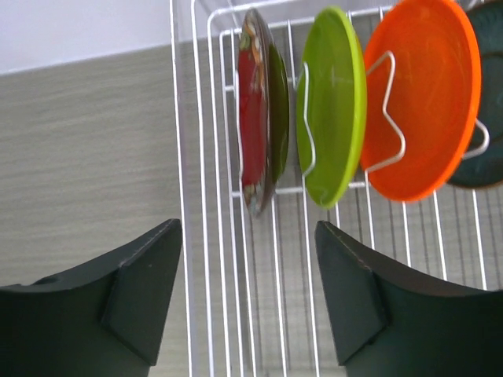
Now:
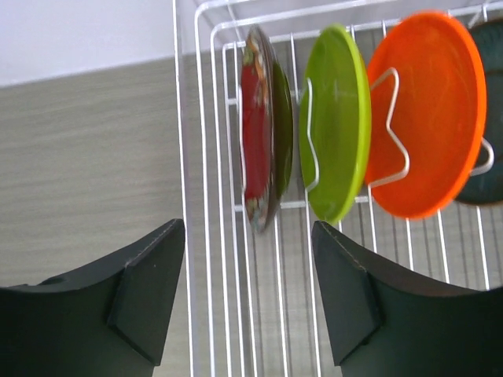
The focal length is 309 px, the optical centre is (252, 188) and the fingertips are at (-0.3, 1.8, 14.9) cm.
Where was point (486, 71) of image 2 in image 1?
[483, 53]
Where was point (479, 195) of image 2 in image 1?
[474, 178]
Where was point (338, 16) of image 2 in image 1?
[335, 2]
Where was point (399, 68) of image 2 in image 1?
[396, 51]
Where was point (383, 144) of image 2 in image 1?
[379, 129]
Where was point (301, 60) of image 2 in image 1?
[298, 46]
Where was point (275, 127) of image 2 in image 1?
[271, 110]
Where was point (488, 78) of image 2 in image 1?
[484, 61]
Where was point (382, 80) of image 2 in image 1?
[378, 64]
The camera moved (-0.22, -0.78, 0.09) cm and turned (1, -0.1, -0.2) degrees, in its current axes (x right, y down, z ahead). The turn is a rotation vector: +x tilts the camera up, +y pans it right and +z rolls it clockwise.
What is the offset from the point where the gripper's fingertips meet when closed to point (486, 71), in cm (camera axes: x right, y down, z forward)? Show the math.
In image 1: (483, 53)
Lens distortion: small
Corrected for the turn = (483, 53) rotated by (-1, 0.1, 0.2) degrees = (483, 60)
Shift in y = 60 - 71 = -11 px
Pixels from centre = 60 - 188 = -128 px
Depth = (focal length × move down - pixels from centre × move ahead) / shift = (309 × (-0.78) - (-128) × 0.09) / (-11) = (-241.02 - (-11.52)) / (-11) = -229.5 / (-11) = 20.9 cm
Right of the camera ≈ 16.1 cm
Down from the camera ≈ -8.0 cm
Offset = (right, down, depth) - fingertips = (16.1, -8.0, 20.9) - (-0.3, 1.8, 14.9) = (16.4, -9.8, 6.0) cm
If I closed now, would that point be between the fingertips? no
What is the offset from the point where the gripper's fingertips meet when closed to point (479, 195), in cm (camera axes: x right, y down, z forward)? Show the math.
In image 1: (474, 178)
Lens distortion: small
Corrected for the turn = (474, 178) rotated by (-1, 0.1, 0.2) degrees = (475, 184)
Shift in y = 184 - 195 = -11 px
Pixels from centre = 184 - 188 = -4 px
Depth = (focal length × move down - pixels from centre × move ahead) / shift = (309 × (-0.78) - (-4) × 0.09) / (-11) = (-241.02 - (-0.36)) / (-11) = -240.66 / (-11) = 21.9 cm
Right of the camera ≈ 16.3 cm
Down from the camera ≈ 0.6 cm
Offset = (right, down, depth) - fingertips = (16.3, 0.6, 21.9) - (-0.3, 1.8, 14.9) = (16.6, -1.2, 7.0) cm
If I closed now, would that point be between the fingertips? no
